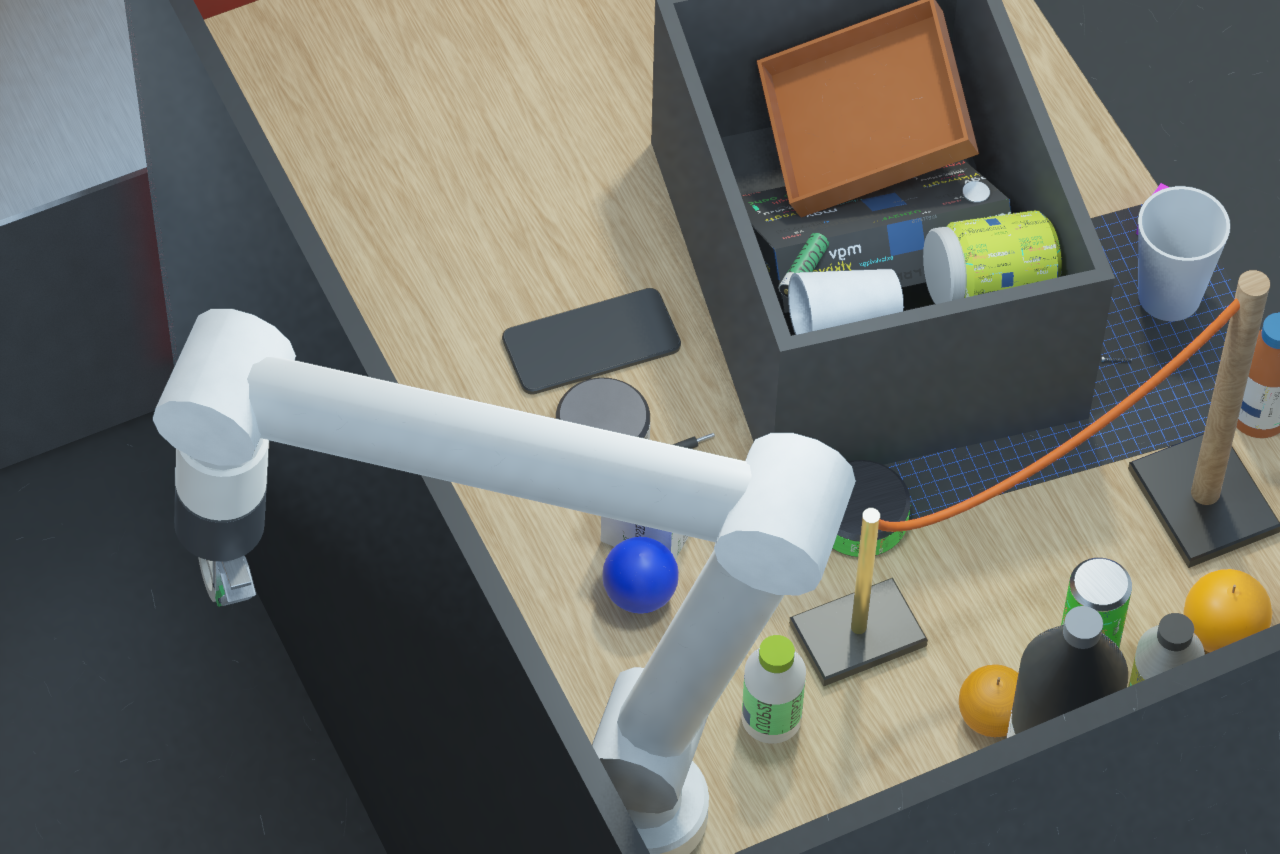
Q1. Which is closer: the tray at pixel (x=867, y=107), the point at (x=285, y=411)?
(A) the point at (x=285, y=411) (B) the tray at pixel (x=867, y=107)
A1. A

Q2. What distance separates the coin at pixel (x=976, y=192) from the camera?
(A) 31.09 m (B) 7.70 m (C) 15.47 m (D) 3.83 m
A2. D

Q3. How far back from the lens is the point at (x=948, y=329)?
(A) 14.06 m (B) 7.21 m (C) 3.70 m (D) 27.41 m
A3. C

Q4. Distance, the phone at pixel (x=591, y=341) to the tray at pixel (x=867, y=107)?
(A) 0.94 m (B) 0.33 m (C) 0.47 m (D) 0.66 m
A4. B

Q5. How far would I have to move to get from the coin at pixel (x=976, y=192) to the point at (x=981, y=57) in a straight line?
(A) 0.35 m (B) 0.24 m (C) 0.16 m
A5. C

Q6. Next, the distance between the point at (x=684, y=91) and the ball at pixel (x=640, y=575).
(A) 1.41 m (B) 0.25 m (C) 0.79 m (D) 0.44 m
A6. D

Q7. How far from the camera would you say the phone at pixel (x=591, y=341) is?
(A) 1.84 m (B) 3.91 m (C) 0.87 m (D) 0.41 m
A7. B

